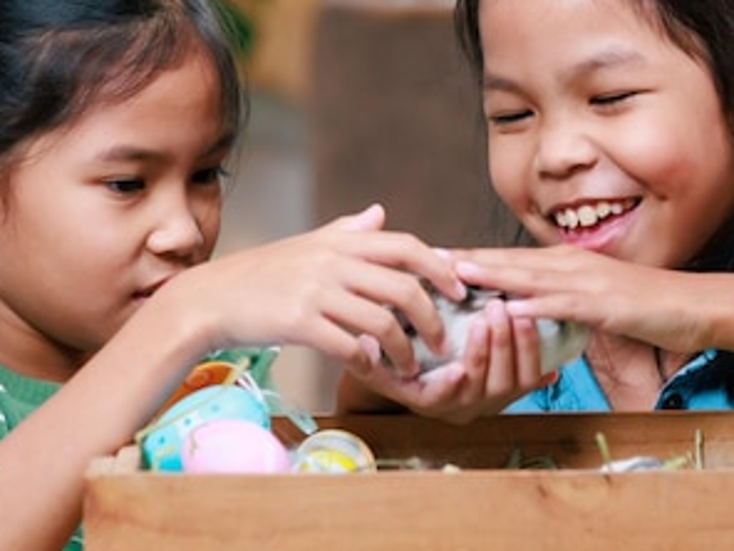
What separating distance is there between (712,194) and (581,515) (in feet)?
2.56

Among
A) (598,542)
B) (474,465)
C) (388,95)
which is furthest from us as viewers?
(388,95)

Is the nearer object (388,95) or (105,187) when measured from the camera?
(105,187)

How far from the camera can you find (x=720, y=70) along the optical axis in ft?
8.31

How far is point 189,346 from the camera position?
203cm

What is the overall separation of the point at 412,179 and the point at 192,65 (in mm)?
2493

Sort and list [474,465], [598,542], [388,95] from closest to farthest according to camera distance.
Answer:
1. [598,542]
2. [474,465]
3. [388,95]

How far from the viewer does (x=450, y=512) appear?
5.89 feet

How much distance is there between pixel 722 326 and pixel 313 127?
3.02m

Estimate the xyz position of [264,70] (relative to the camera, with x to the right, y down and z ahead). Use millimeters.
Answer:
(-223, -443, 8608)

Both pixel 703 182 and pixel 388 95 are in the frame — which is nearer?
pixel 703 182

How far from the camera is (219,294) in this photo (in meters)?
2.03

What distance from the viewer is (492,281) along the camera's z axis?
206 centimetres

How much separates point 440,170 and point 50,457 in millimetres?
3015

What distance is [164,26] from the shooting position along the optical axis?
8.26 feet

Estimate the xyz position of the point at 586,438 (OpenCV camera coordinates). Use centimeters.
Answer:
(12, 9, 218)

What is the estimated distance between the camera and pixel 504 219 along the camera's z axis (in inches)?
121

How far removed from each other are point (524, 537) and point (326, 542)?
3.5 inches

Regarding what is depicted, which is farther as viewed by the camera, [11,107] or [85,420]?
[11,107]

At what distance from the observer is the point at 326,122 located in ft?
16.6

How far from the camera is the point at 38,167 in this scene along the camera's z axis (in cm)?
250

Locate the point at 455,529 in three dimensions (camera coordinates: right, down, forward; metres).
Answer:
(0.04, 0.12, 1.80)

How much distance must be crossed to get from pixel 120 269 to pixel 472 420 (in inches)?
14.2
